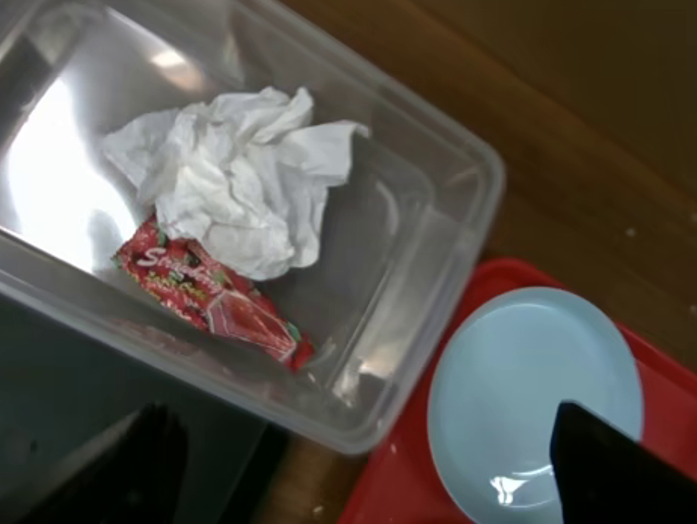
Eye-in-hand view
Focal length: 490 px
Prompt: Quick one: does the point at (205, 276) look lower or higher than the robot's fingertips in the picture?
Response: higher

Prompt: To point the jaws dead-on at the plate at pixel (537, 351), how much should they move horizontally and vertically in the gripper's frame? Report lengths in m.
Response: right: 0.13 m and down: 0.16 m

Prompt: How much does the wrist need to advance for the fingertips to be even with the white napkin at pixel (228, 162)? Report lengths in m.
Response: 0.22 m

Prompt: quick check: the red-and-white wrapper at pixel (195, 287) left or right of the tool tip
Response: left

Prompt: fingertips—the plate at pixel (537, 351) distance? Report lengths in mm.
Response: 315 mm

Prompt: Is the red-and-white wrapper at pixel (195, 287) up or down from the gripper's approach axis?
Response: down

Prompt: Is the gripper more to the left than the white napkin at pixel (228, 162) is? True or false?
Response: false

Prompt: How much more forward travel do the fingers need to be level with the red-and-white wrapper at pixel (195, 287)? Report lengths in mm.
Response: 198 mm

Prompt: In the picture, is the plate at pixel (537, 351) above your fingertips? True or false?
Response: true

